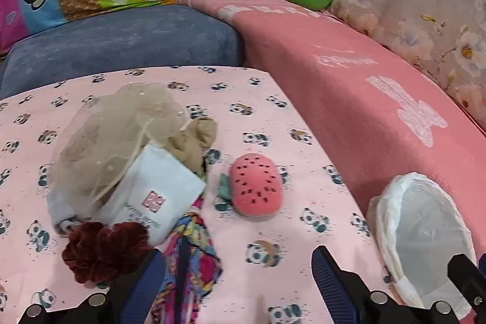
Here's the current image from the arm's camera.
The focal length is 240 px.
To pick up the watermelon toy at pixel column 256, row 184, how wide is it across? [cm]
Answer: It measures about 5.5 centimetres.
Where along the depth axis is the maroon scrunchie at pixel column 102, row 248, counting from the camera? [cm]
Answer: I'd estimate 16.3 centimetres.
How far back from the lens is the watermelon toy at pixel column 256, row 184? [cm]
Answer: 24.5 centimetres from the camera.
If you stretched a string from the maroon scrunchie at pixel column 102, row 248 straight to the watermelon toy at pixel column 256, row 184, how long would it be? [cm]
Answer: It's about 15.6 centimetres.
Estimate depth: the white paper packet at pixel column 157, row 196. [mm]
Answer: Its depth is about 201 millimetres.
